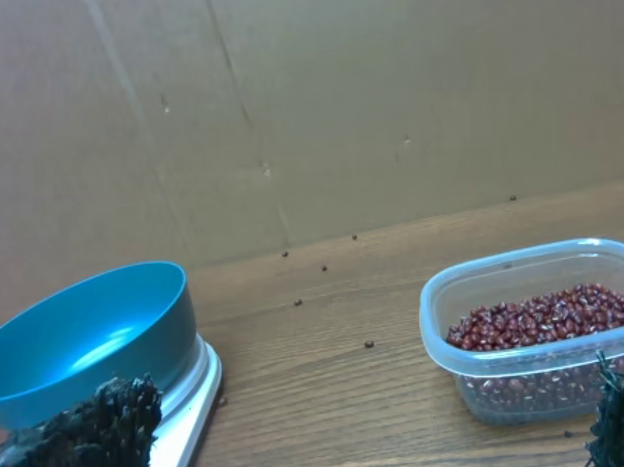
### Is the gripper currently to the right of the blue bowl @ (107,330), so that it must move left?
yes

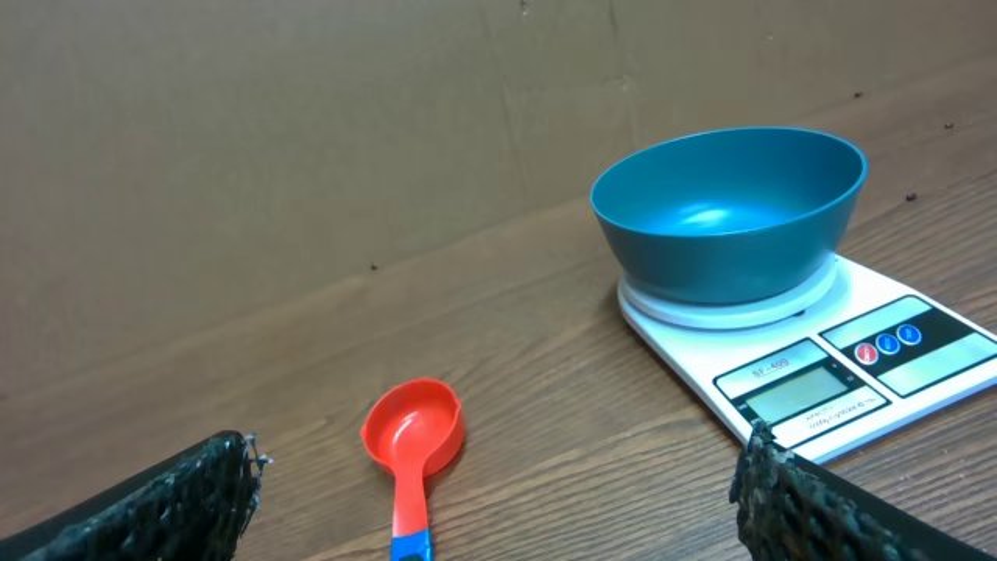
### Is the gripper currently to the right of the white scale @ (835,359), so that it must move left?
no

